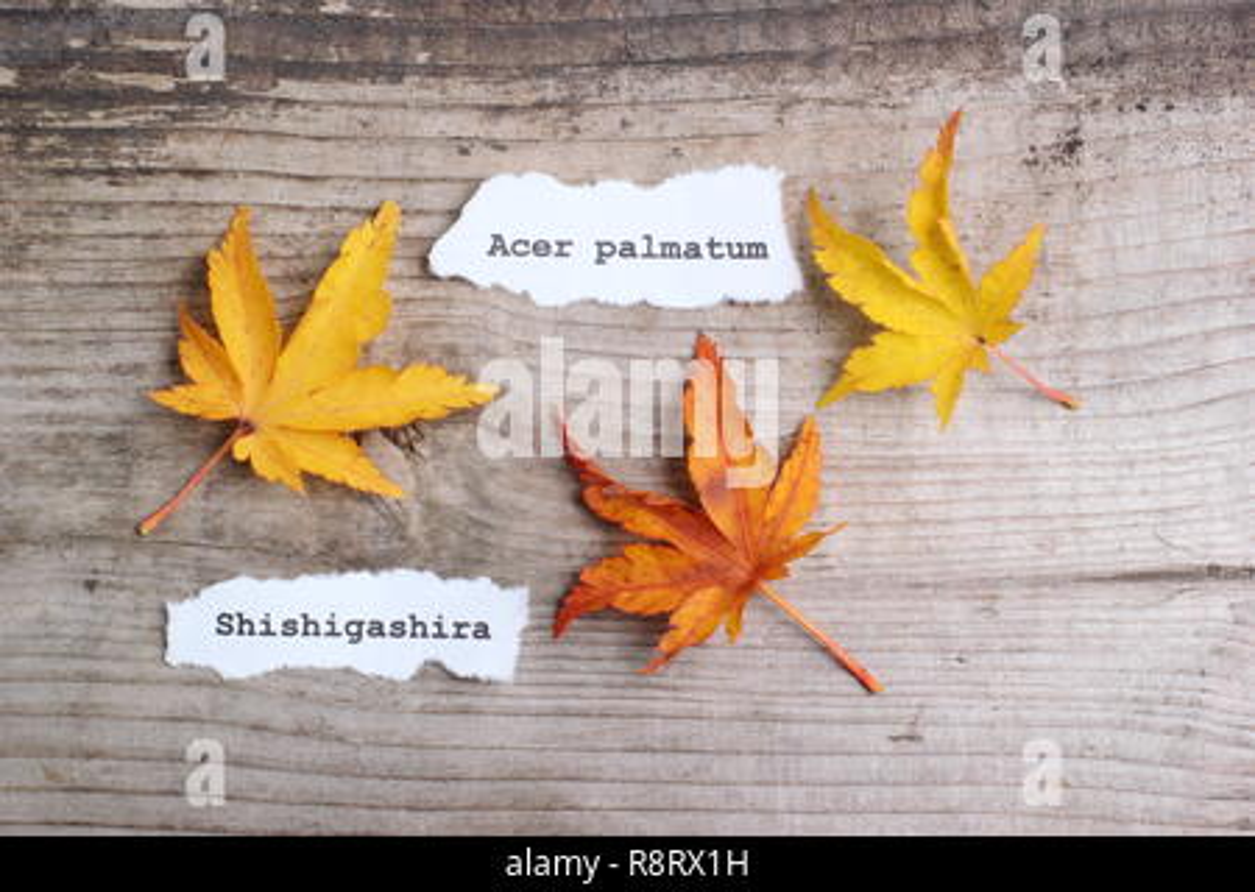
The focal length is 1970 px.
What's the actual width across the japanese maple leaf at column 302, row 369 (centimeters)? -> 5
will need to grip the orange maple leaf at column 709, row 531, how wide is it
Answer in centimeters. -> 4
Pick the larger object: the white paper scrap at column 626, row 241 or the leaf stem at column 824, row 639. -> white paper scrap
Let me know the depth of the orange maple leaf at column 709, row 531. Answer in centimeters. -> 28
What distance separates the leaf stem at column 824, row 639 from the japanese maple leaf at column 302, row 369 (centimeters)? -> 8
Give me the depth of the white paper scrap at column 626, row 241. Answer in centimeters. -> 29
